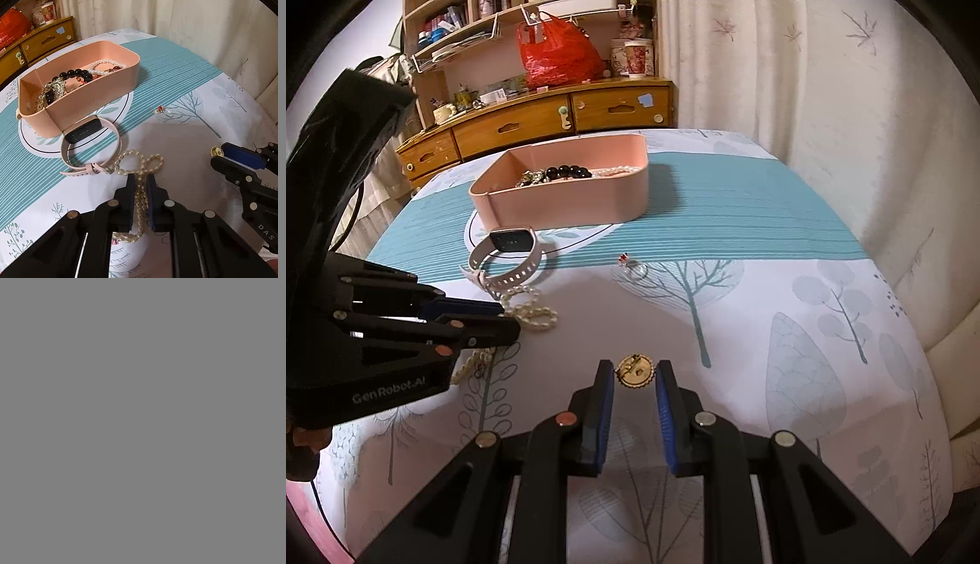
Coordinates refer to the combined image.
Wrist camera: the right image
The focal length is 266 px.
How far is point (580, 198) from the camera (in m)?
0.204
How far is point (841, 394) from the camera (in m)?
0.118
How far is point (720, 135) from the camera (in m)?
0.400
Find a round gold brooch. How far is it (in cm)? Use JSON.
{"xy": [635, 374], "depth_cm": 12.5}
